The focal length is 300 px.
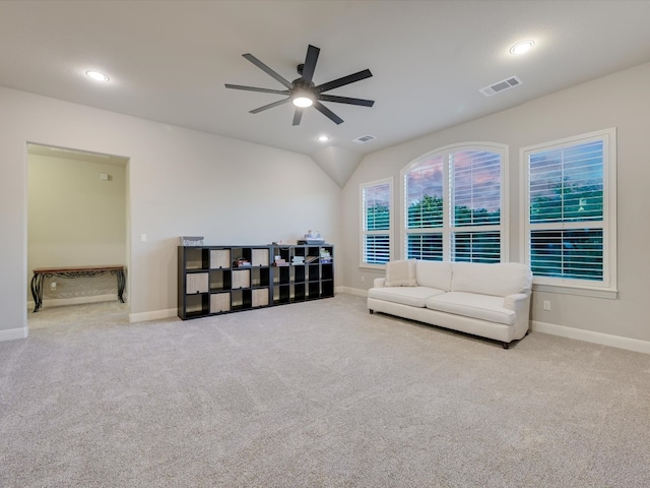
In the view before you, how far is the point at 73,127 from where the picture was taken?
156 inches

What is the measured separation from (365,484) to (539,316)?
355 centimetres

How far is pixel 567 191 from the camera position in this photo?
3.65 meters

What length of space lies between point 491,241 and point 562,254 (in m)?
0.87

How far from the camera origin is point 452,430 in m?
1.88

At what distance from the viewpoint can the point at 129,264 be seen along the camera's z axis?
4426 mm

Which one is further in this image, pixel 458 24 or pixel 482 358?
pixel 482 358

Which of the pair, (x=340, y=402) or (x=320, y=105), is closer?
(x=340, y=402)

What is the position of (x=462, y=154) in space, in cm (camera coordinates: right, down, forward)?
(218, -142, 471)

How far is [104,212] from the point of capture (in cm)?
612

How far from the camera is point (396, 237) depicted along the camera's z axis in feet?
18.9

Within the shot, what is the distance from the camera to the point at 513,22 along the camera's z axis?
251cm

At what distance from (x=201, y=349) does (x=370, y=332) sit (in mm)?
2009

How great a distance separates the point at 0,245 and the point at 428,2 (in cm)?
524

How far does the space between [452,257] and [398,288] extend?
3.44 feet

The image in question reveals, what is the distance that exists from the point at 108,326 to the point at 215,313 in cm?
142

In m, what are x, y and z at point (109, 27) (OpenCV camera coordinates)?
(-1.86, -1.86, 2.57)

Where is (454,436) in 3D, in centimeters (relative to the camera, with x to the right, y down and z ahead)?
(79, 117, 182)

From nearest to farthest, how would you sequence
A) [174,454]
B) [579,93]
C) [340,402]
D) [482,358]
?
[174,454] → [340,402] → [482,358] → [579,93]

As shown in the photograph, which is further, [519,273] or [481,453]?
[519,273]

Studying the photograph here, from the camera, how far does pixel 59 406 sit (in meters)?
2.15

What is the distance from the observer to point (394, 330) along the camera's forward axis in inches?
154

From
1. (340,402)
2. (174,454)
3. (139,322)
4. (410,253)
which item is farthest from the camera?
(410,253)
